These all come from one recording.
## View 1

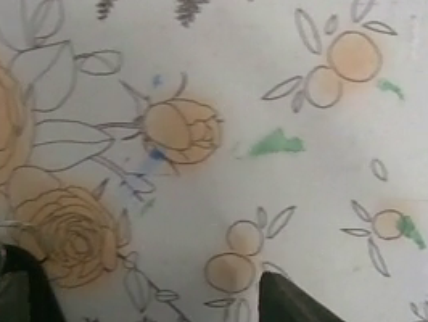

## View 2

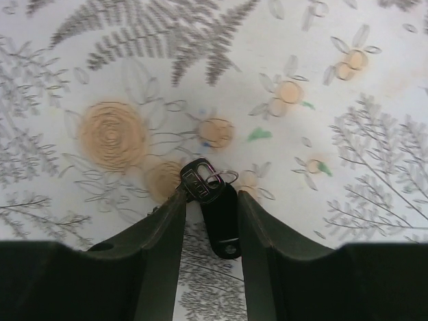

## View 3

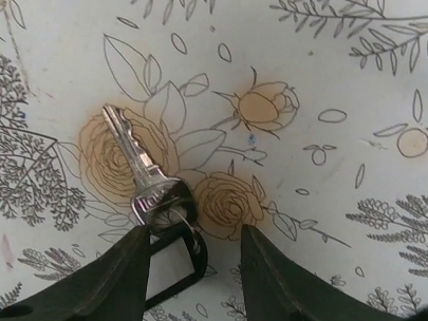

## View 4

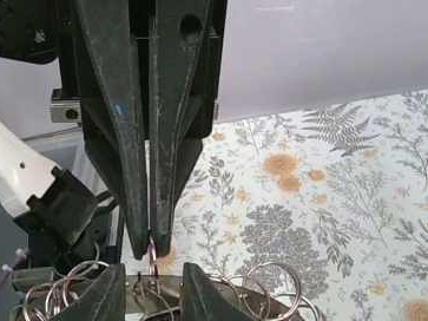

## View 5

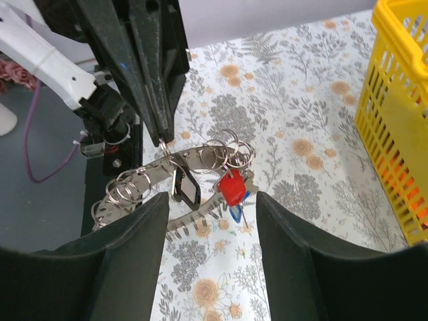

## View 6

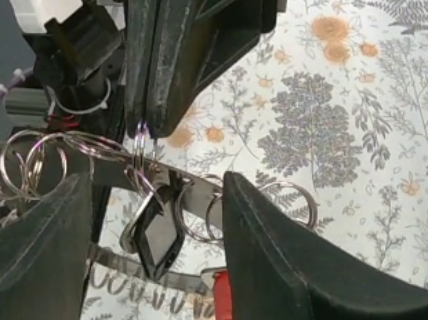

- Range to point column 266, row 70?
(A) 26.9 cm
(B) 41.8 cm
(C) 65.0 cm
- C
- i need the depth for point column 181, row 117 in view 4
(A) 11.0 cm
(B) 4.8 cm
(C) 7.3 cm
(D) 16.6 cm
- D
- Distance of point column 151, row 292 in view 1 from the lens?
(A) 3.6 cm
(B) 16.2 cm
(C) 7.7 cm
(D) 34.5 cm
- B
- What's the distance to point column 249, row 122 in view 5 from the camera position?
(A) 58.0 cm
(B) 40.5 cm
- A
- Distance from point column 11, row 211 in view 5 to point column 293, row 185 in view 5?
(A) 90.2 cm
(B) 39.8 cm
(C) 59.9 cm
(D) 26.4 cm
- C
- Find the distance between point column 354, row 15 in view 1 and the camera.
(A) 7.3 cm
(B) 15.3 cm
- B
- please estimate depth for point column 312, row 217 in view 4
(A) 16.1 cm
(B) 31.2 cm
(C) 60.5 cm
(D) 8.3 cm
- C
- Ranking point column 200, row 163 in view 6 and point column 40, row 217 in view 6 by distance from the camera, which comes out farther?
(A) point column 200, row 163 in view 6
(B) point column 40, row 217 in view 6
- A
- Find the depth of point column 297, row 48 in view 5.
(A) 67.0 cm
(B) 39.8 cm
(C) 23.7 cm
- A
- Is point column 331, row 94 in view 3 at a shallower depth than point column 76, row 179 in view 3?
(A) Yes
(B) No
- A
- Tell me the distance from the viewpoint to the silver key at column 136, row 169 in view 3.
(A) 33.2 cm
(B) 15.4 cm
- B
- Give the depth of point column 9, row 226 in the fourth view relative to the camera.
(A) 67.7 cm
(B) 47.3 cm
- A
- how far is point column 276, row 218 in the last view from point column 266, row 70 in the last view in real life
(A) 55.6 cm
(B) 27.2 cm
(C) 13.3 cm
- A
